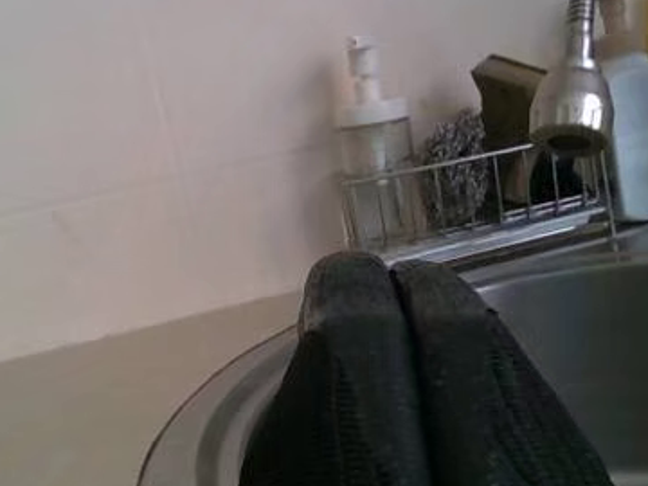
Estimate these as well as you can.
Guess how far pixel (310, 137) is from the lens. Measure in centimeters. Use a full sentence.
Measured from the camera, pixel (310, 137) is 58.2 cm away.
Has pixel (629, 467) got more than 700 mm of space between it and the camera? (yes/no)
No
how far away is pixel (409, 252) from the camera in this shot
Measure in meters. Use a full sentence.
From where the picture was taken, pixel (409, 252) is about 0.530 m away.
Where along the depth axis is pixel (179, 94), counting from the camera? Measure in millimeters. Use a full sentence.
Pixel (179, 94) appears at a camera distance of 562 mm.
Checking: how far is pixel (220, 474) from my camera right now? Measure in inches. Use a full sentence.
Along the camera's viewing axis, pixel (220, 474) is 12.8 in out.
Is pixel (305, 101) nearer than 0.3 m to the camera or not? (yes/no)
No
